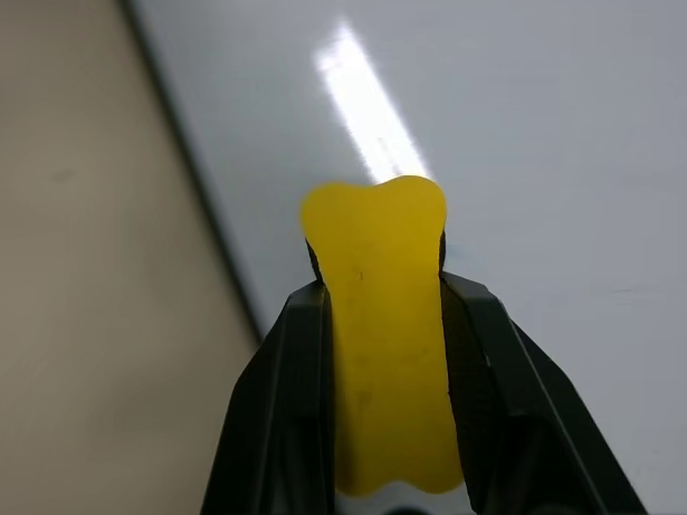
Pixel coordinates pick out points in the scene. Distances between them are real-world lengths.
spatial distance pixel <192, 206> to pixel <427, 398>:
84 mm
pixel <418, 188> z-depth:
99 mm
nearest pick (pixel <275, 401>, pixel <241, 317>):
pixel <275, 401>
closer one (pixel <290, 160>, pixel <377, 238>):
pixel <377, 238>
range pixel <241, 317> to pixel <290, 160>:
47 mm
larger camera distance pixel <427, 398> or pixel <192, 206>:
pixel <192, 206>
distance pixel <418, 188> to pixel <377, 238>:
15 mm
